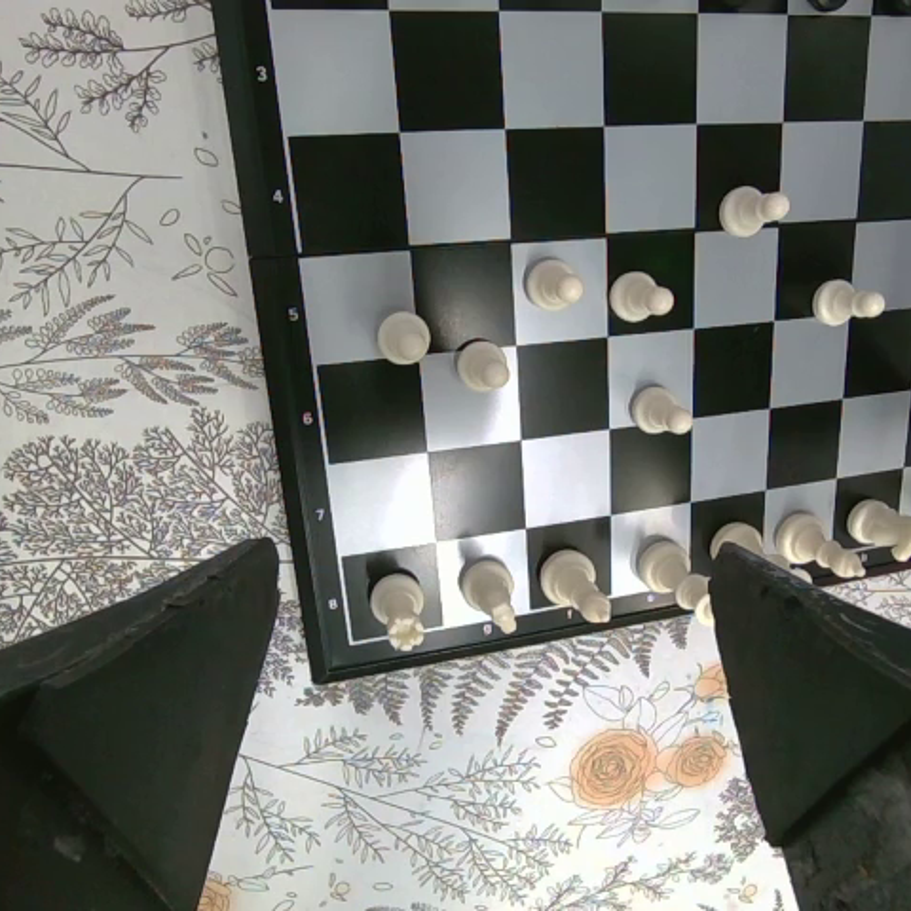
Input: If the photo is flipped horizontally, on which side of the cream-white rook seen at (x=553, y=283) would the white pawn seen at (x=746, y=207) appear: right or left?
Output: Left.
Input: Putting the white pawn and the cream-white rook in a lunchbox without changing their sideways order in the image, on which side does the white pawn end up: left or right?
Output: Right.
